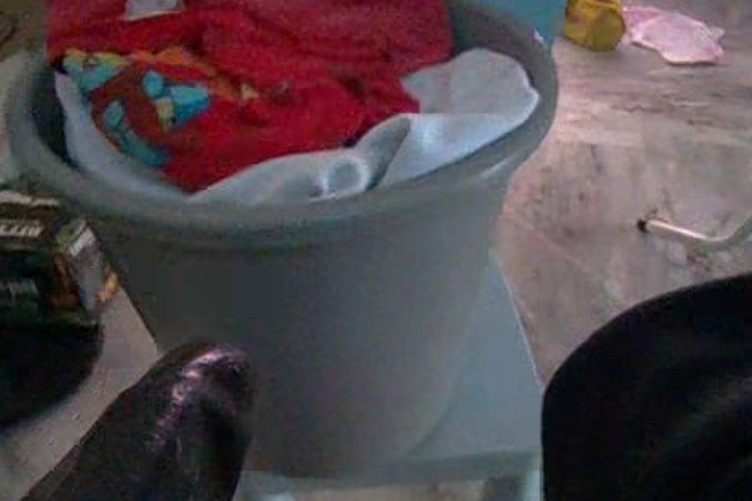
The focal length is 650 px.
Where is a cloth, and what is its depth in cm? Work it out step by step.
Pixel: (302, 47)
Edges: (77, 82), (436, 63)
Size in pixels = sqrt((436 - 77)**2 + (82 - 63)**2) = 360 px
True size ~ 20.8 cm
Depth = focal length * true size / size in pixels = 650 * 20.8 / 360 = 37.6 cm
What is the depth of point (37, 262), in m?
0.965
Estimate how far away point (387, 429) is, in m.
0.488
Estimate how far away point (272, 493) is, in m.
0.595
